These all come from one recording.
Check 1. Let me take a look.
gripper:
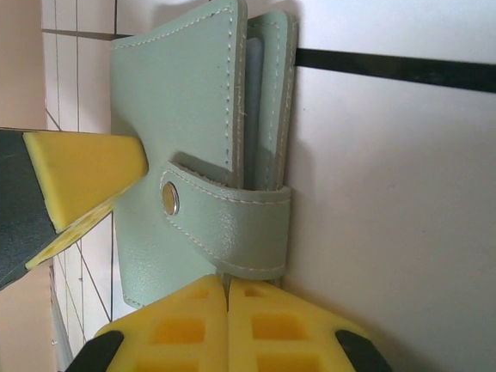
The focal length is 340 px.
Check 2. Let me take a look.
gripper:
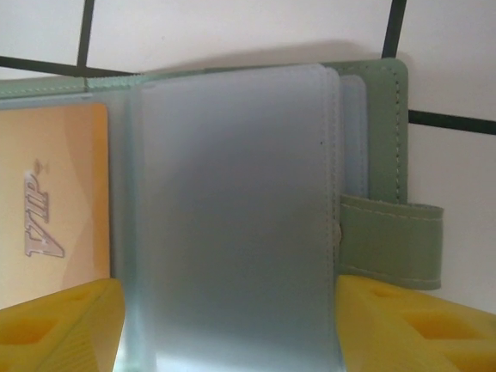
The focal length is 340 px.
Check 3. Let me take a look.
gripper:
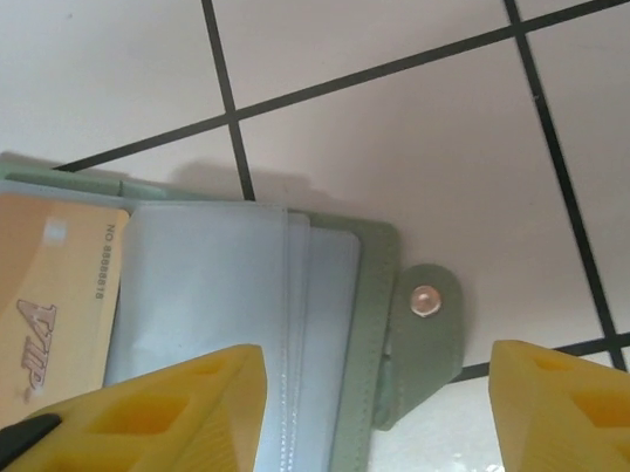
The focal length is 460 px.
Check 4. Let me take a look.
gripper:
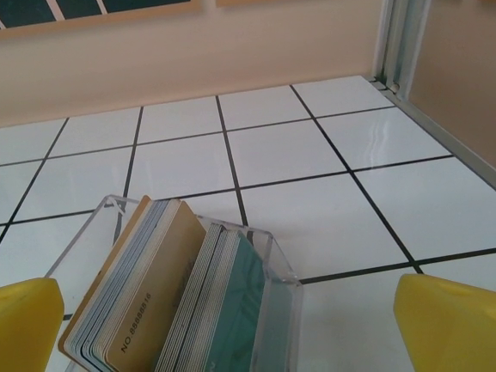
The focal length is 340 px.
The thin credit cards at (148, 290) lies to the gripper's left.
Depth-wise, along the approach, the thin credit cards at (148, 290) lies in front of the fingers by 0.038 meters.
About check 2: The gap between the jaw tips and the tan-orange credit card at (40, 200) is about 0.071 meters.
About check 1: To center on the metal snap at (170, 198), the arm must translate left.
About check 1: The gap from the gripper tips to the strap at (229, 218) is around 0.027 meters.
